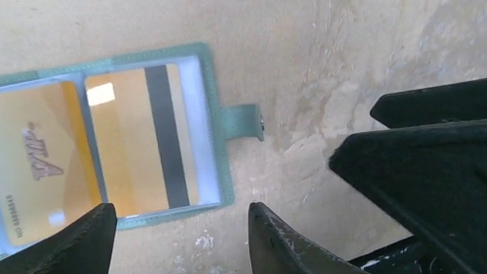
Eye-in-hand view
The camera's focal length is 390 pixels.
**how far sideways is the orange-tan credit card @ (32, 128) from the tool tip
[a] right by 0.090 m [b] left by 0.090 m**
b

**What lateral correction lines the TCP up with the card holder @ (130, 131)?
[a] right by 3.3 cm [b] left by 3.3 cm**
b

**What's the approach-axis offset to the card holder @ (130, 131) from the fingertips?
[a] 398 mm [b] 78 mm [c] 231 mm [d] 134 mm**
b

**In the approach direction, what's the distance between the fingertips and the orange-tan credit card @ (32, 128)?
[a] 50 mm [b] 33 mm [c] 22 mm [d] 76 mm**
d

